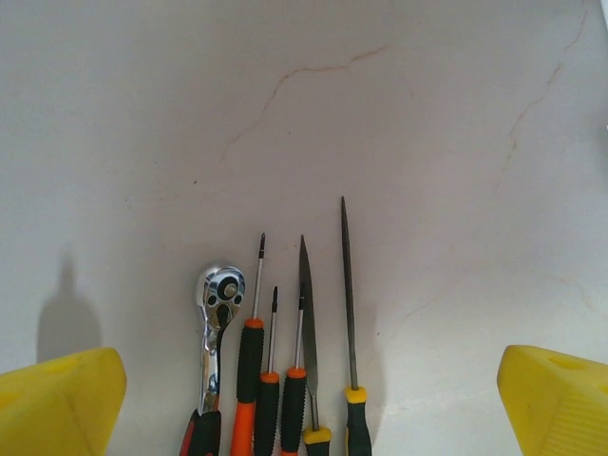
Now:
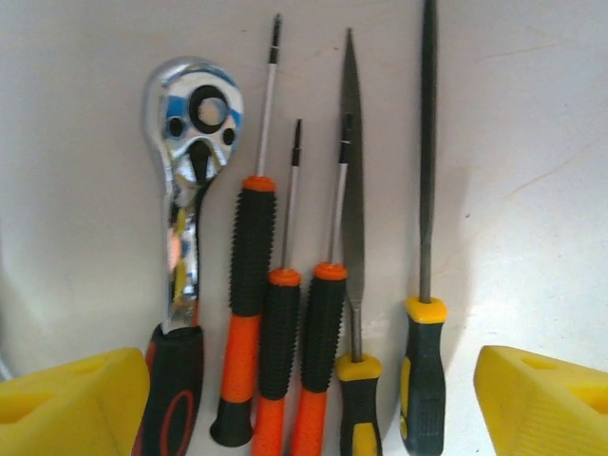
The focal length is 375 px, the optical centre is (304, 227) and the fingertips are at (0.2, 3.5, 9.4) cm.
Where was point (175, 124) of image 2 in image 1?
[212, 298]
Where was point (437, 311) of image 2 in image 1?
[361, 394]
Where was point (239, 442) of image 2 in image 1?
out of view
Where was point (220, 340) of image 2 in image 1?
[231, 420]
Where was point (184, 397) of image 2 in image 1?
out of view
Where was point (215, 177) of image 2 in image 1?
[229, 322]
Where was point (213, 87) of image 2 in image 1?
[231, 277]
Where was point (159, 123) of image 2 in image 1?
[203, 298]
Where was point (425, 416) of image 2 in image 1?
out of view
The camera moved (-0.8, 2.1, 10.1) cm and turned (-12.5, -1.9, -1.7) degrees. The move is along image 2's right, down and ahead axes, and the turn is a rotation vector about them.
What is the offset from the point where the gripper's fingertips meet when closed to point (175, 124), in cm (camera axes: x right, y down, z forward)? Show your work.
Match in image 1: (212, 298)
Lens distortion: small
With the camera's turn undone = (212, 298) rotated by (12.5, 1.9, 1.7) degrees = (226, 213)
Shift in y = 213 - 124 = 89 px
Pixels from centre = 213 - 227 = -14 px
Depth = (focal length * move down - pixels from centre * move ahead) / shift = (375 * 2.1 - (-14) * 10.1) / 89 = (787.5 - (-141.4)) / 89 = 928.9 / 89 = 10.4 cm
Right of the camera = (x - centre x) * depth / focal length = (175 - 304) * 10.4 / 375 = -3.6 cm
Down from the camera = (y - centre y) * depth / focal length = (124 - 227) * 10.4 / 375 = -2.9 cm
Offset = (right, down, depth) - fingertips = (-3.6, -2.9, 10.4) - (0.2, 3.5, 9.4) = (-3.8, -6.4, 1.0) cm
Between the fingers? no
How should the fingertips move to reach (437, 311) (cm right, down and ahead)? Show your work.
Match in image 1: (361, 394)
Lens distortion: small
With the camera's turn undone = (361, 394) rotated by (12.5, 1.9, 1.7) degrees = (366, 306)
Shift in x = 366 - 437 = -71 px
Pixels from centre = 366 - 304 = 62 px
Depth = (focal length * move right - pixels from centre * move ahead) / shift = (375 * (-0.8) - 62 * 10.1) / (-71) = (-300 - 626.2) / (-71) = -926.2 / (-71) = 13.0 cm
Right of the camera = (x - centre x) * depth / focal length = (437 - 304) * 13.0 / 375 = 4.6 cm
Down from the camera = (y - centre y) * depth / focal length = (311 - 227) * 13.0 / 375 = 2.9 cm
Offset = (right, down, depth) - fingertips = (4.6, 2.9, 13.0) - (0.2, 3.5, 9.4) = (4.4, -0.6, 3.6) cm
Between the fingers? no
